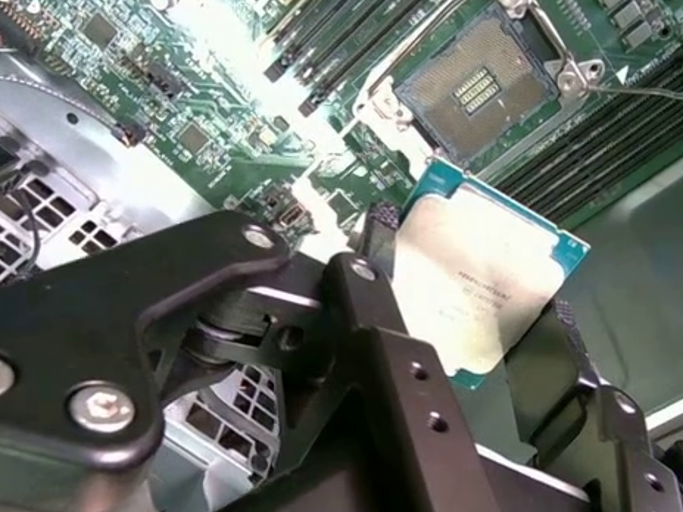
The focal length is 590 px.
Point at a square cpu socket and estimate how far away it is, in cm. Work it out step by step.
Position in the image: (485, 80)
Opposite edges: (426, 129), (529, 46)
Size in the image = sqrt((529 - 426)**2 + (129 - 46)**2) = 132 px
Actual size ~ 5.8 cm
Depth = focal length * actual size / size in the image = 590 * 5.8 / 132 = 25.9 cm
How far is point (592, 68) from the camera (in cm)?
26.5
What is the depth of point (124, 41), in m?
0.262
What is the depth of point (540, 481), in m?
0.096
